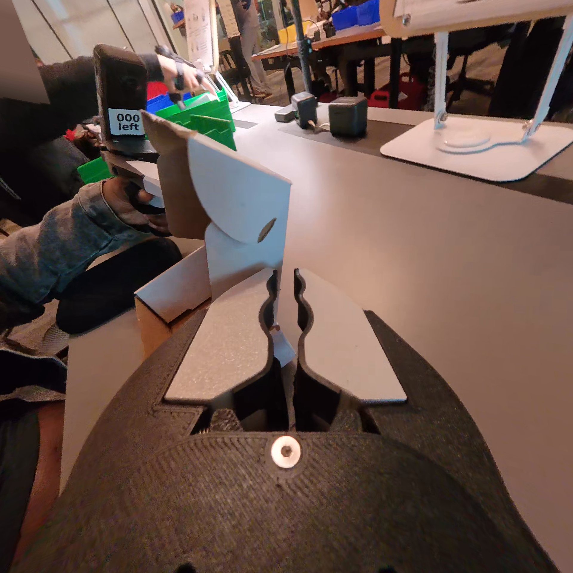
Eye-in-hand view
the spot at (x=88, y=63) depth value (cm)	57
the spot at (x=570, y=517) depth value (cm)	13
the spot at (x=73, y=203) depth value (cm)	33
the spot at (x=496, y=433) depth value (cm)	16
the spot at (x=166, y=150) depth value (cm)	10
